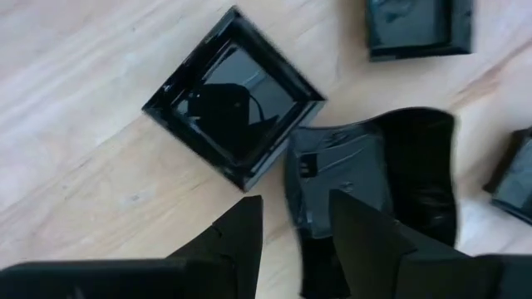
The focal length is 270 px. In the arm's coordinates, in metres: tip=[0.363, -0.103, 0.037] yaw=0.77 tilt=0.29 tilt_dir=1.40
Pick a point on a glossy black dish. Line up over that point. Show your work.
Glossy black dish: pixel (403, 22)
Going straight down, the gripper lands at: (268, 174)
Error right in the picture ≈ 0.072 m
Error up in the picture ≈ 0.082 m
Picture right, in the arm's axes = (cos(yaw), sin(yaw)) = (cos(0.77), sin(0.77)) = (0.718, 0.696)
Picture up, in the arm's axes = (-sin(yaw), cos(yaw)) = (-0.696, 0.718)
Move = error right × picture right + error up × picture up = 0.072 × (0.718, 0.696) + 0.082 × (-0.696, 0.718) = (-0.005, 0.109) m
Goal = tip + move = (0.363, -0.103) + (-0.005, 0.109) = (0.358, 0.006) m
Distance to move = √((-0.005)² + 0.109²) = 0.109 m
Already lined up (within 0.02 m)? 0.109 ≥ 0.02, so no
